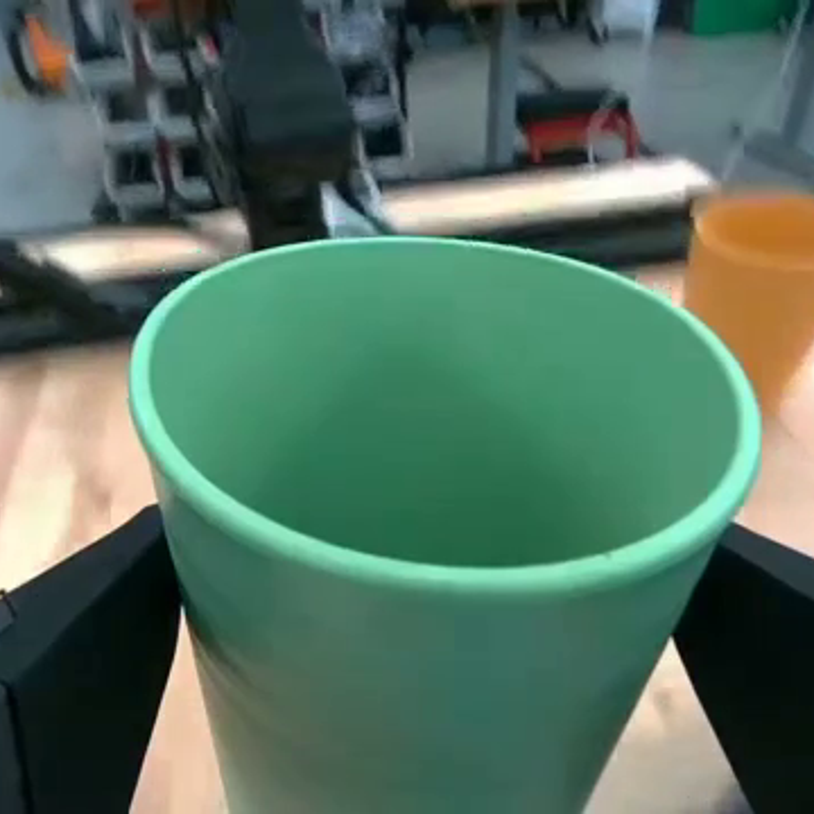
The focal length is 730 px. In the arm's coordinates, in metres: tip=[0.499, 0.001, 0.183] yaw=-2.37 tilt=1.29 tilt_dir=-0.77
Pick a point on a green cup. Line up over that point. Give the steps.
Green cup: at (448, 421)
Going straight down, the gripper lands: below the image
Offset right in the image ≈ 0.007 m
Offset up in the image ≈ 0.028 m
Image right, in the arm's axes = (cos(yaw), sin(yaw)) = (cos(-2.37), sin(-2.37)) = (-0.717, -0.697)
Image up, in the arm's axes = (-sin(yaw), cos(yaw)) = (0.697, -0.717)
Move = offset right · image right + offset up · image up = 0.007 · (-0.717, -0.697) + 0.028 · (0.697, -0.717) = (0.014, -0.025) m
Target = tip + move = (0.499, 0.001) + (0.014, -0.025) = (0.513, -0.024) m
Distance to move = √(0.014² + (-0.025)²) = 0.029 m
Lined up before the move (within 0.02 m)? 0.029 ≥ 0.02, so no
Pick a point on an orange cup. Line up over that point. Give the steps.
Orange cup: at (776, 227)
Going straight down, the gripper lands: below the image
Offset right in the image ≈ 0.205 m
Offset up in the image ≈ 0.288 m
Image right, in the arm's axes = (cos(yaw), sin(yaw)) = (cos(-2.37), sin(-2.37)) = (-0.717, -0.697)
Image up, in the arm's axes = (-sin(yaw), cos(yaw)) = (0.697, -0.717)
Move = offset right · image right + offset up · image up = 0.205 · (-0.717, -0.697) + 0.288 · (0.697, -0.717) = (0.054, -0.349) m
Target = tip + move = (0.499, 0.001) + (0.054, -0.349) = (0.553, -0.348) m
Distance to move = √(0.054² + (-0.349)²) = 0.353 m
Lined up before the move (within 0.02 m)? 0.353 ≥ 0.02, so no
